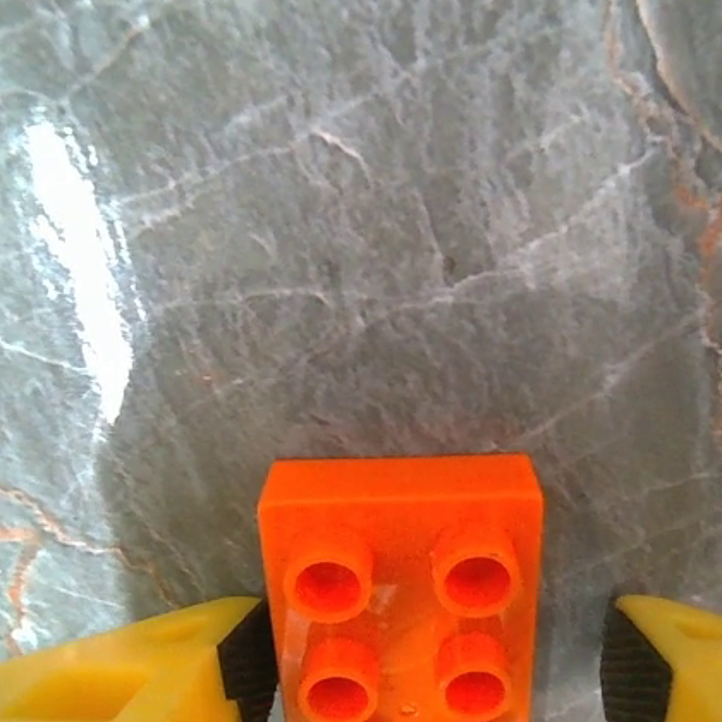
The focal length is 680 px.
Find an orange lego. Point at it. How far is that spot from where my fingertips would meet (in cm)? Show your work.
Where the fingertips would meet: at (436, 628), depth ≈ 9.4 cm
Orange lego: at (404, 561), depth ≈ 7.5 cm
Forward = object depth - fingertip depth = 7.5 - 9.4 = -1.9 cm
Right of the fingertips ≈ -0.4 cm
Down from the fingertips ≈ -1.4 cm
Total distance = √(forward² + right² + down²) = √((-1.9)² + (-0.4)² + (-1.4)²) = 2.4 cm
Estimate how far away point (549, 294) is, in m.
0.07
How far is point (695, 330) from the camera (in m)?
0.08
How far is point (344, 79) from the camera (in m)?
0.07
